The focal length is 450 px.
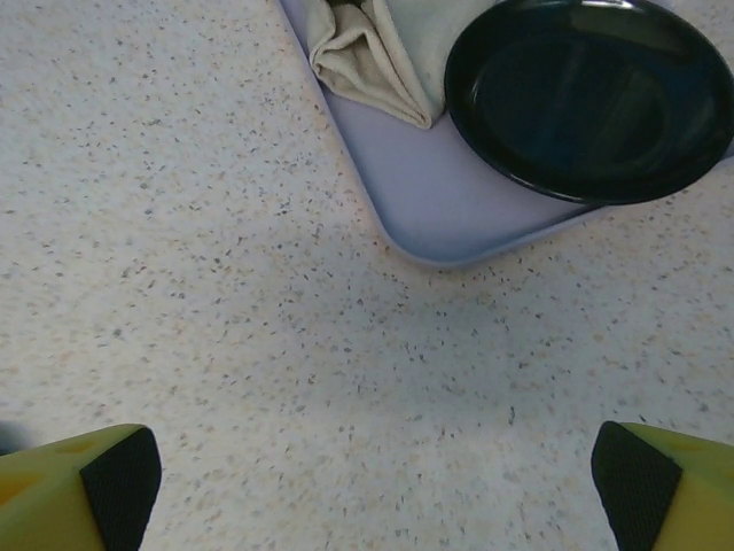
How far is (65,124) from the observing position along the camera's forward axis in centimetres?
26.6

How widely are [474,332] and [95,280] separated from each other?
193 millimetres

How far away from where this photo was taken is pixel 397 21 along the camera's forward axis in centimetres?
25.1

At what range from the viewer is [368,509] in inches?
7.38

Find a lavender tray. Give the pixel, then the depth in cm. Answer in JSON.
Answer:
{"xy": [459, 207], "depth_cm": 23.5}

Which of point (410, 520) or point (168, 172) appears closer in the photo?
point (410, 520)

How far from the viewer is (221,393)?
20.6 centimetres

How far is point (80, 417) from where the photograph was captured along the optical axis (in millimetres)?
204

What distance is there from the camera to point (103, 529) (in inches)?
2.99

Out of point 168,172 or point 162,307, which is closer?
point 162,307

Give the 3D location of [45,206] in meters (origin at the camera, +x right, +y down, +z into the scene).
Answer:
(-0.179, -0.041, 0.246)

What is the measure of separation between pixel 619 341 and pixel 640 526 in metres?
0.151

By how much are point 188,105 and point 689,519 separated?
0.293 meters

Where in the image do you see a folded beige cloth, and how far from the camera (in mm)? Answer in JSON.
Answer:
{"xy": [379, 52], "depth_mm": 234}

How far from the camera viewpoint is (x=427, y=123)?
249 mm

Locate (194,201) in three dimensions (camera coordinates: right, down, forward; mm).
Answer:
(-95, -43, 245)

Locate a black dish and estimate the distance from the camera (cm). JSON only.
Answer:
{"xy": [585, 96], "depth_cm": 24.6}

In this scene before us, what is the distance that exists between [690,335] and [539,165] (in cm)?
10.9

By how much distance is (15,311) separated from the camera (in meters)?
0.224

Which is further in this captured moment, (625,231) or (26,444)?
(625,231)
